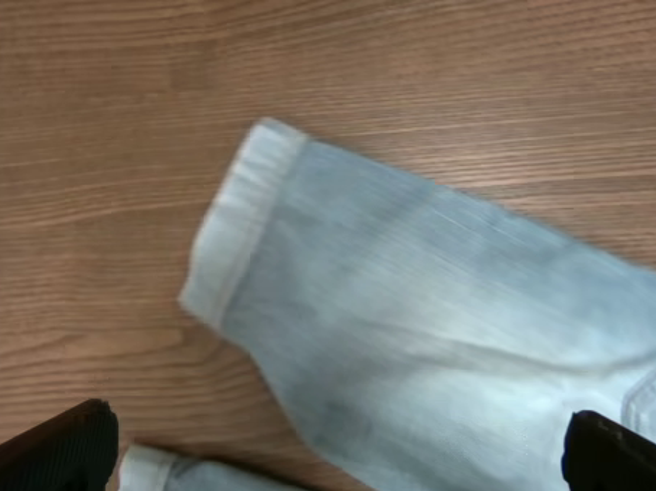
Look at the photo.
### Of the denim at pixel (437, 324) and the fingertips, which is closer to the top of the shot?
The denim at pixel (437, 324)

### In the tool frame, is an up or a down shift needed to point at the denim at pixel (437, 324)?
Down

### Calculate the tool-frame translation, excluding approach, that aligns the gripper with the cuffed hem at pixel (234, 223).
Left by 7.8 cm; down by 5.2 cm

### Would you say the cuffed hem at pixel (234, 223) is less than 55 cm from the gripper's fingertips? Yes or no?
Yes

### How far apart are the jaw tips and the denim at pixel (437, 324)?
About 24.8 cm

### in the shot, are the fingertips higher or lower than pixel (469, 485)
Higher

